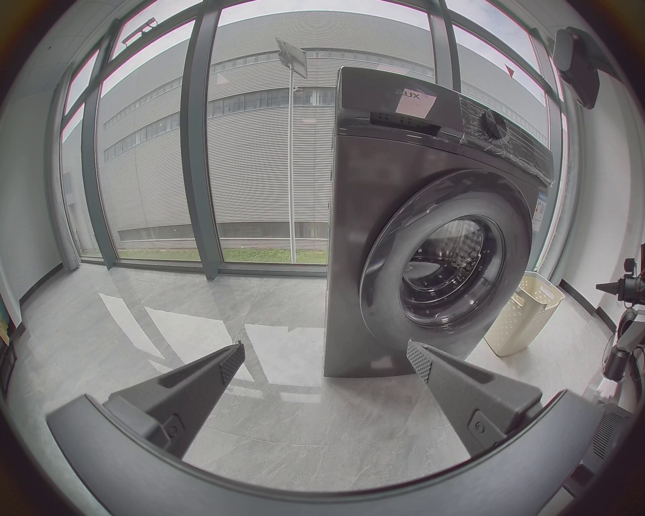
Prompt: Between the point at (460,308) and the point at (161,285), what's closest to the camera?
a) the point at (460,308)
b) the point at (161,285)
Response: a

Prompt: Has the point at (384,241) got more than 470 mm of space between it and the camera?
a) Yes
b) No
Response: b

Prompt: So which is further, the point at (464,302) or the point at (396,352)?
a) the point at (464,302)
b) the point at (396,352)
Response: b

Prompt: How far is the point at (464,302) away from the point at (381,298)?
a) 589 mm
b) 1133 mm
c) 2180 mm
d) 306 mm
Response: d

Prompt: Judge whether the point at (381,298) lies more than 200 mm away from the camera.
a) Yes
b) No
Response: a

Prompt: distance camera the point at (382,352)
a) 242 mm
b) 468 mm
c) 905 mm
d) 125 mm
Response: b

